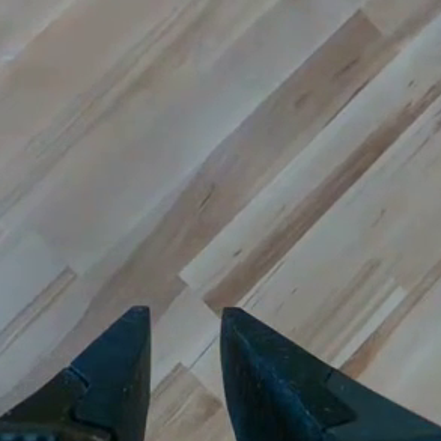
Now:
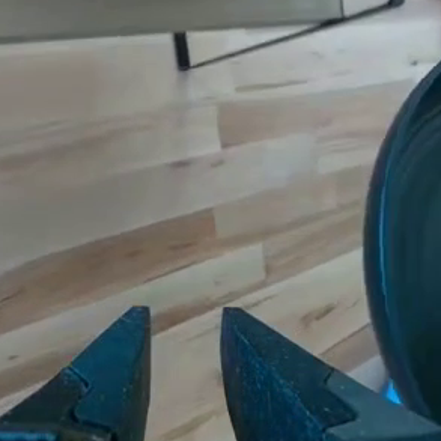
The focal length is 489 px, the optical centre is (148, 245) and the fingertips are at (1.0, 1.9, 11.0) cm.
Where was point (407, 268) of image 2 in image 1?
out of view
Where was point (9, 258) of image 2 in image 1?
[189, 163]
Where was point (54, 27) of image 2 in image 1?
out of view
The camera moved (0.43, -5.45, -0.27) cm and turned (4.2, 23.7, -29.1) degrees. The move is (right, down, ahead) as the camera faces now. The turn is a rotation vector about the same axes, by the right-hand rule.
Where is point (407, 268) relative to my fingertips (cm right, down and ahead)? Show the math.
Same point in image 1: out of view, so can't triangulate
Depth ≈ 19.0 cm
Right of the camera = (x − centre x) × depth ÷ focal length = (407 − 148) × 19.0 ÷ 489 = 10.1 cm
Down from the camera = (y − centre y) × depth ÷ focal length = (268 − 245) × 19.0 ÷ 489 = 0.9 cm
From the fingertips = (right, down, depth) − fingertips = (10.1, 0.9, 19.0) − (1.0, 1.9, 11.0) = (9.1, -1.0, 8.0) cm
If I closed now, would that point be between the fingertips? no
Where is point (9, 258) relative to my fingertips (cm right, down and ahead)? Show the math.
Same point in image 1: (189, 163)
Lens distortion: small
With the camera's turn undone = (189, 163) rotated by (-4.2, -23.7, 29.1) degrees = (18, 175)
Disparity in y = 175 − 258 = -83 px
Pixels from centre = 175 − 245 = -70 px
Depth = (focal length × move down − pixels from centre × move ahead) ÷ disparity = (489 × (-5.45) − (-70) × (-0.27)) ÷ (-83) = (-2665.05 − 18.9) ÷ (-83) = -2683.95 ÷ (-83) = 32.3 cm
Right of the camera = (x − centre x) × depth ÷ focal length = (9 − 148) × 32.3 ÷ 489 = -9.2 cm
Down from the camera = (y − centre y) × depth ÷ focal length = (258 − 245) × 32.3 ÷ 489 = 0.9 cm
From the fingertips = (right, down, depth) − fingertips = (-9.2, 0.9, 32.3) − (1.0, 1.9, 11.0) = (-10.2, -1.0, 21.3) cm
If I closed now, would that point be between the fingertips? no
